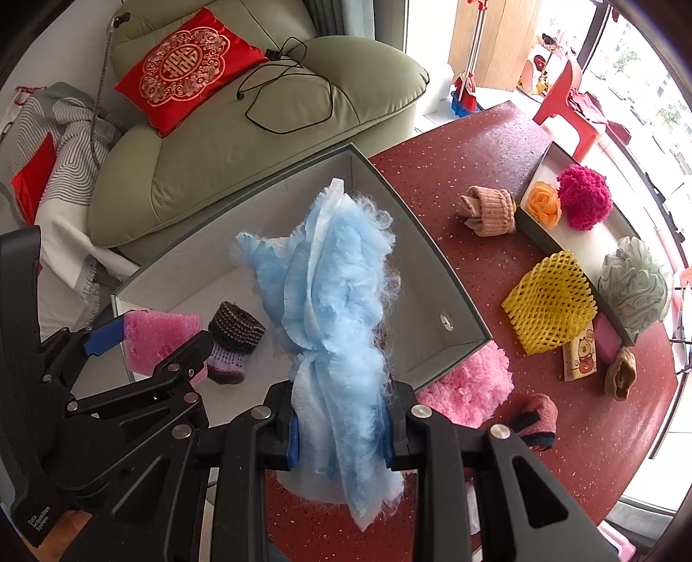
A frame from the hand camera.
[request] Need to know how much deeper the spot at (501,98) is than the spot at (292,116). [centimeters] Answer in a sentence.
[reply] The difference in camera distance, the spot at (501,98) minus the spot at (292,116), is 58.6 cm.
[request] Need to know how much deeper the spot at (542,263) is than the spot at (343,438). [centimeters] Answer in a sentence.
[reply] The difference in camera distance, the spot at (542,263) minus the spot at (343,438), is 16.4 cm.
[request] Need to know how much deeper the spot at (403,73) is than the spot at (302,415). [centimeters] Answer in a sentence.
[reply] The difference in camera distance, the spot at (403,73) minus the spot at (302,415), is 37.6 cm.
